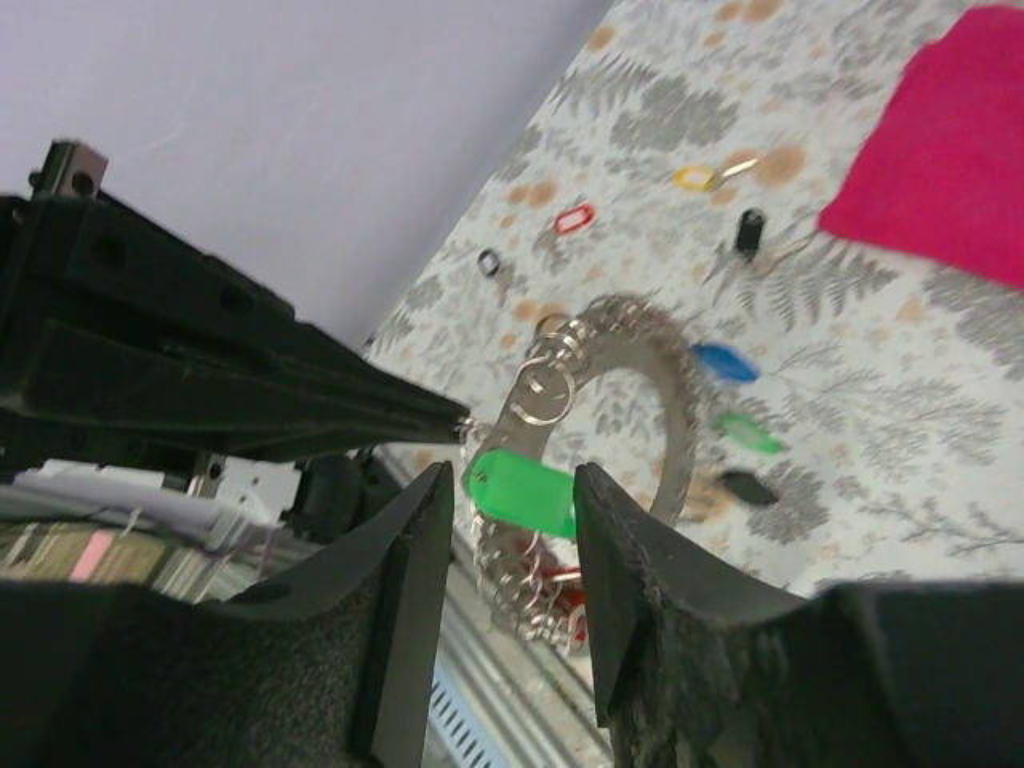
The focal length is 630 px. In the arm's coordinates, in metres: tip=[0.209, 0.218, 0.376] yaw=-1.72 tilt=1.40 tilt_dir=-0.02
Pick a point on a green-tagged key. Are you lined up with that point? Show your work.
Green-tagged key: pixel (514, 488)
Going straight down, the gripper lands at: (841, 629)
Error right in the picture ≈ -0.034 m
Error up in the picture ≈ 0.015 m
Picture right, in the arm's axes = (cos(yaw), sin(yaw)) = (cos(-1.72), sin(-1.72)) = (-0.149, -0.989)
Picture up, in the arm's axes = (-sin(yaw), cos(yaw)) = (0.989, -0.149)
Move = error right × picture right + error up × picture up = -0.034 × (-0.149, -0.989) + 0.015 × (0.989, -0.149) = (0.020, 0.031) m
Target = tip + move = (0.209, 0.218) + (0.020, 0.031) = (0.229, 0.249) m
Distance to move = √(0.020² + 0.031²) = 0.037 m
Lined up (within 0.02 m)? 0.037 ≥ 0.02, so no
